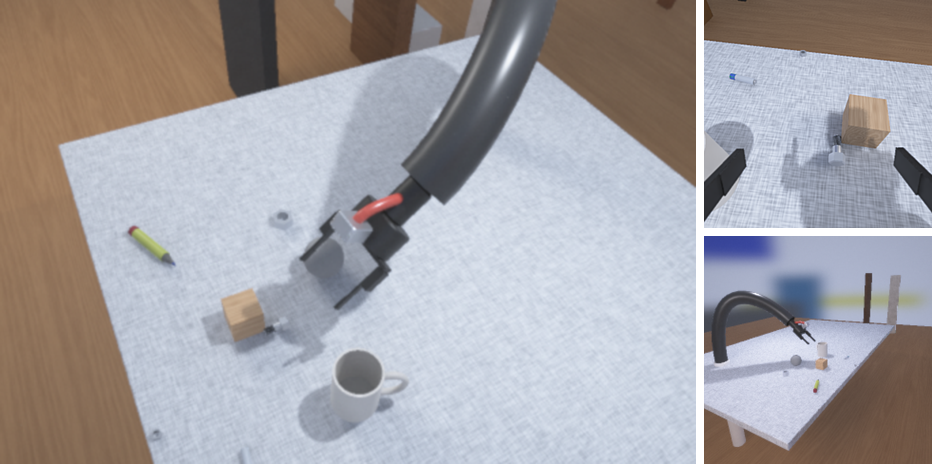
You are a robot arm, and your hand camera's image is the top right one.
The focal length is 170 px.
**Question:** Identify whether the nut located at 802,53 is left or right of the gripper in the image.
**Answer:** Left for the nut located at 802,53.

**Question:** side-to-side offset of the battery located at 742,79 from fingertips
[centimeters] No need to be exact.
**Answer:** Around 13 cm to the left.

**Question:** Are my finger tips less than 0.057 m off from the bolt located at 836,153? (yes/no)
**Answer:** no

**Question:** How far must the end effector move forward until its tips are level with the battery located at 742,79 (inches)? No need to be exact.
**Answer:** The battery located at 742,79 is 8 in ahead.

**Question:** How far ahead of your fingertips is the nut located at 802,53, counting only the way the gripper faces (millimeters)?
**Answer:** Roughly 283 mm.

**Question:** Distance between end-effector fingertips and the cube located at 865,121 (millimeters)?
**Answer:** I'd put it at 121 mm.

